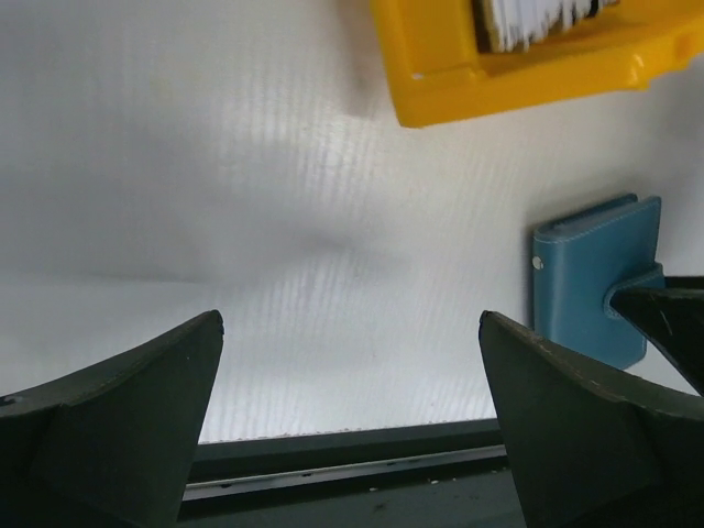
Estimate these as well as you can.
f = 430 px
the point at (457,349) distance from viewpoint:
22.5cm
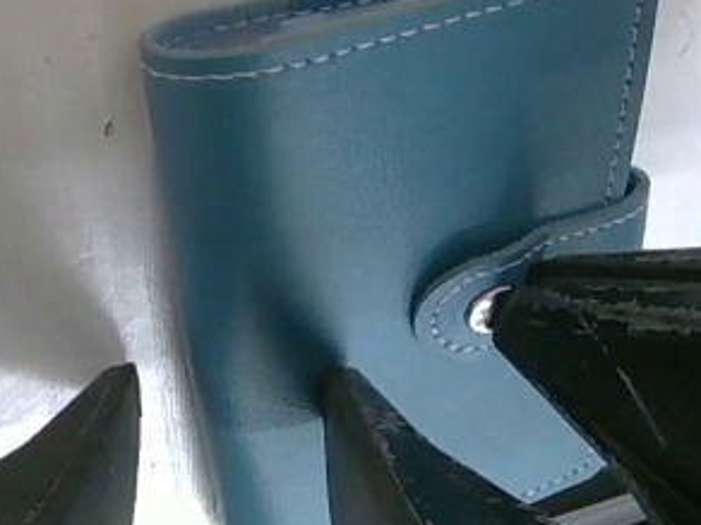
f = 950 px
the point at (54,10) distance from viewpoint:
11.8cm
